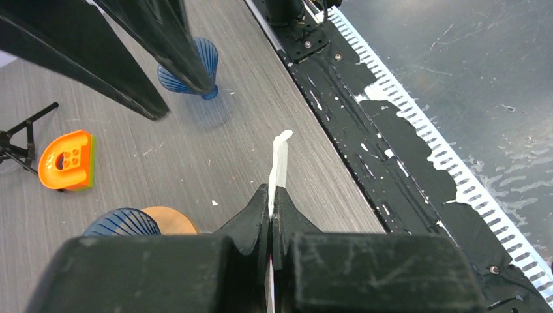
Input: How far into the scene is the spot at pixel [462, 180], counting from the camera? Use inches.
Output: 14.0 in
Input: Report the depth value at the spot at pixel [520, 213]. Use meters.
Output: 0.330 m
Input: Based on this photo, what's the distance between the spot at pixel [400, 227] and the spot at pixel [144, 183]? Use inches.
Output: 15.0 in
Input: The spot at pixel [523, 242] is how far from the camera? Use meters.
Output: 0.320 m
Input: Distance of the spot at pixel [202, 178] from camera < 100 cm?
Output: yes
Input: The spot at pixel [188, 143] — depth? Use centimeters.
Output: 45.6 cm
